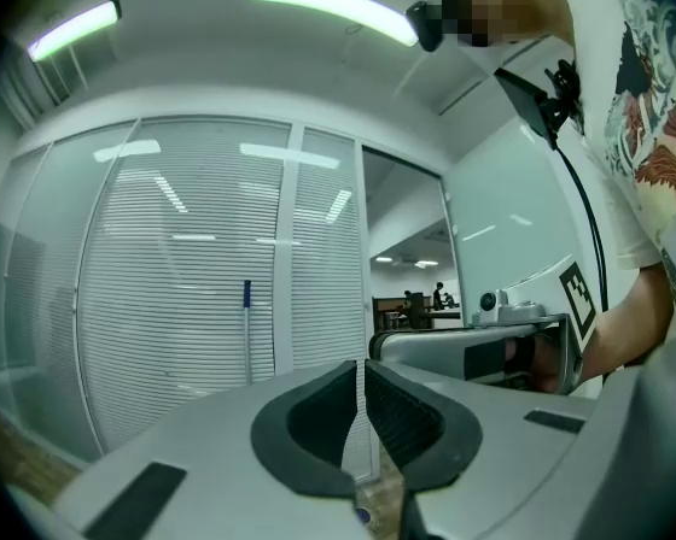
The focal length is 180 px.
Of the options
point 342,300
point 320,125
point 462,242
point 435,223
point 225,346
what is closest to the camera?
point 225,346

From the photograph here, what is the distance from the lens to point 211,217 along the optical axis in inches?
33.68

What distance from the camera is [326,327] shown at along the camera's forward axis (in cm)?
93.0

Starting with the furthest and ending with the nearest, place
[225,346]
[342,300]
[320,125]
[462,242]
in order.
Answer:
[462,242]
[320,125]
[342,300]
[225,346]

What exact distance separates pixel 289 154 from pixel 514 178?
1576mm

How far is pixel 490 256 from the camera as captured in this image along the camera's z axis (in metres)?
1.108

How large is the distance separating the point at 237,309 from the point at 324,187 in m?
0.851

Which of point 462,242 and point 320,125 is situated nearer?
point 320,125

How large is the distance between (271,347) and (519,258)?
1.612m

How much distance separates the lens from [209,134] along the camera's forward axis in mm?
921

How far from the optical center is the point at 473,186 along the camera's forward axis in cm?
121.2

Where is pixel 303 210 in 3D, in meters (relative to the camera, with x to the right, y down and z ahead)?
(-0.201, -0.343, 1.020)

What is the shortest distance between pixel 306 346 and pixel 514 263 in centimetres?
144.1

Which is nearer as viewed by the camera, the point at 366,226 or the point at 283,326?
the point at 283,326

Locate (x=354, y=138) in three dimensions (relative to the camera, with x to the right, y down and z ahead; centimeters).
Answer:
(10.9, -104.2, 124.6)

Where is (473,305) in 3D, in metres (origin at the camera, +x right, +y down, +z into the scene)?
(1.103, 0.297, 1.246)

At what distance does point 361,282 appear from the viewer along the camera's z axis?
3.419ft

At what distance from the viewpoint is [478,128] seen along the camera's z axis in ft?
4.813

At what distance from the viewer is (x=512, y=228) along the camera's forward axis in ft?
3.057

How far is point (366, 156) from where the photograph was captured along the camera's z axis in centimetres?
160.4

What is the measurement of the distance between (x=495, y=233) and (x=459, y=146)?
1.524 meters

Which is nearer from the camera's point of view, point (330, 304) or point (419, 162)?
point (330, 304)

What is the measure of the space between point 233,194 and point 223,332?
2.354 ft
